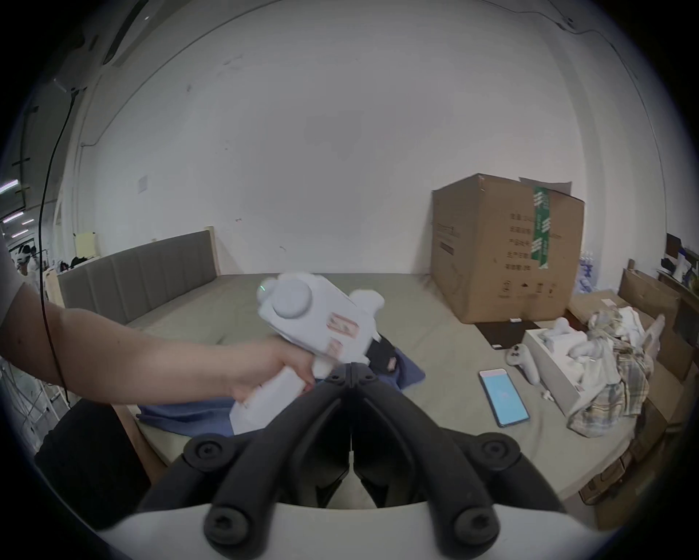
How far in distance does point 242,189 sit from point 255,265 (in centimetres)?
54.2

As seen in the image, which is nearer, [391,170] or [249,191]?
[391,170]

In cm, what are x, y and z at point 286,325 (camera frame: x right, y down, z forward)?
(-5.9, 4.2, 18.5)

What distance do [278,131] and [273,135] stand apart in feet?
0.13

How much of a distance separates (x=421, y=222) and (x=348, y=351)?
109.1cm

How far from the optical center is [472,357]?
0.47 meters

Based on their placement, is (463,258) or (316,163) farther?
(316,163)

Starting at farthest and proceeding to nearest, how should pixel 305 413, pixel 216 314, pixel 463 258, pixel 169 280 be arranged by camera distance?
1. pixel 169 280
2. pixel 216 314
3. pixel 463 258
4. pixel 305 413

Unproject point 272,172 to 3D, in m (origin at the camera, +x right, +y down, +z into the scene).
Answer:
(-0.489, -0.683, 1.147)

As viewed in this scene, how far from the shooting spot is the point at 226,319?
0.71 metres

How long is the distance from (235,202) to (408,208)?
1145 millimetres

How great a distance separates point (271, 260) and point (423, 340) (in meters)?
1.11

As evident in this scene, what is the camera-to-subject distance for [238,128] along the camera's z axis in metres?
1.06

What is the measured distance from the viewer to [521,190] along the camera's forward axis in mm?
468

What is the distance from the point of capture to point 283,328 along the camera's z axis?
0.18 m

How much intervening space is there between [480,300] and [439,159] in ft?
2.82

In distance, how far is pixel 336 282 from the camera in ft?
3.62

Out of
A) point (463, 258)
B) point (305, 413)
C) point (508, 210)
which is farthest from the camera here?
point (463, 258)

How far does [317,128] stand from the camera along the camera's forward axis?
1025mm

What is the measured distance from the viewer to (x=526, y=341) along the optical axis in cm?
42.6

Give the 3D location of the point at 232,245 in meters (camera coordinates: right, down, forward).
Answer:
(-0.851, -0.253, 1.336)

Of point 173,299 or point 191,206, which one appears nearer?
point 173,299

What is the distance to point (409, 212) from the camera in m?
1.12
